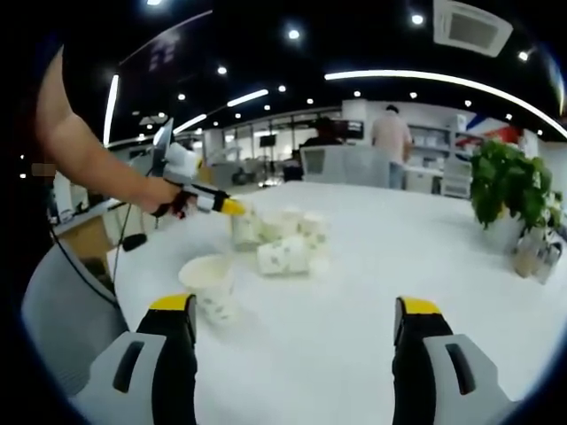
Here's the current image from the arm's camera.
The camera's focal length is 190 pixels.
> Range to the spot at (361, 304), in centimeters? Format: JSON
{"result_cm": 24.6}
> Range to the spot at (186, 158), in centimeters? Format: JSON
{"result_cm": 30.4}
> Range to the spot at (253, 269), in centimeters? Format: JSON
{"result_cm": 34.9}
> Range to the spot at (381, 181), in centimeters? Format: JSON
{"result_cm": 101.2}
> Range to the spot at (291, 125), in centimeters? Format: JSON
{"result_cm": 534.9}
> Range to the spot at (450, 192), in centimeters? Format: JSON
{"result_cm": 192.4}
